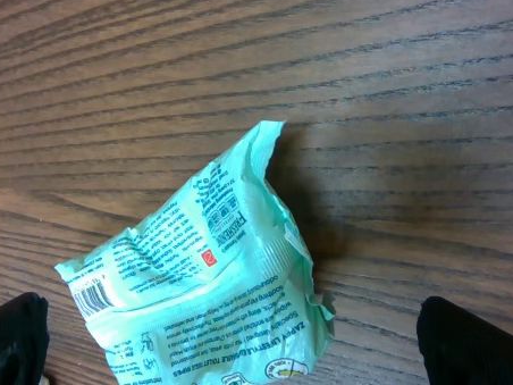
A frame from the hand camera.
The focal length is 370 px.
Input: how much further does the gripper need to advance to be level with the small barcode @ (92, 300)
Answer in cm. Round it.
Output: 4 cm.
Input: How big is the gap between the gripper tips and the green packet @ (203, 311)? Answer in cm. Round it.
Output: 3 cm.
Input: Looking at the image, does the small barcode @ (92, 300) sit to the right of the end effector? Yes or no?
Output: No.
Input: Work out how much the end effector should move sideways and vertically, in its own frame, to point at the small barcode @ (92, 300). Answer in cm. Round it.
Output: 6 cm to the left, then 3 cm down.
